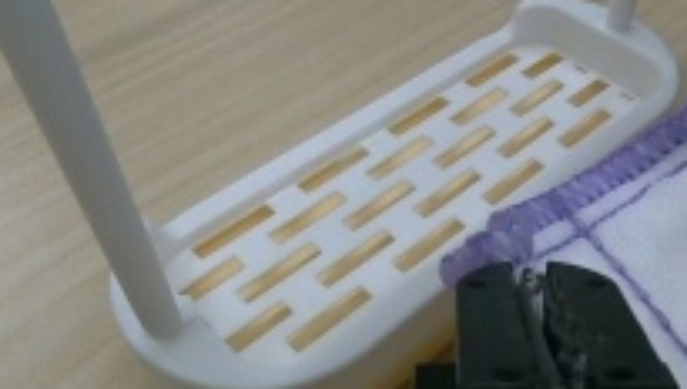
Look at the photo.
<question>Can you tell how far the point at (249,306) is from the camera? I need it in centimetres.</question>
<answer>16.8 centimetres</answer>
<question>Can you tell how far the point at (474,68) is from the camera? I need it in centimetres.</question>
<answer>22.3 centimetres</answer>
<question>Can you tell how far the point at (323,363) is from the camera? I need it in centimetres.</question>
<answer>14.2 centimetres</answer>
